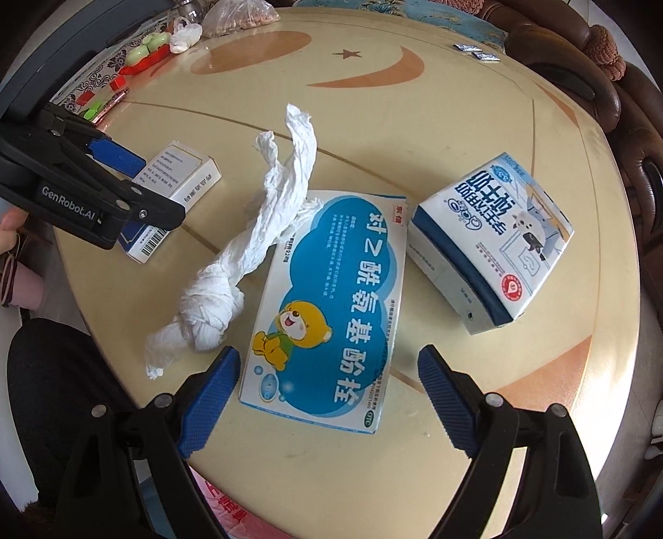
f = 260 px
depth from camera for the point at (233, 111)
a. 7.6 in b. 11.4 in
a
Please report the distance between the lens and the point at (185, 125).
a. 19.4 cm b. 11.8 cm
a
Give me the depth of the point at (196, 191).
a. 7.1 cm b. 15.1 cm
b
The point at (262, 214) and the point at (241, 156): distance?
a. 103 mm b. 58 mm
a
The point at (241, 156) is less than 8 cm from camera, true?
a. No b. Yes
a
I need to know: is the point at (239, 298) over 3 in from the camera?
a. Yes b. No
a
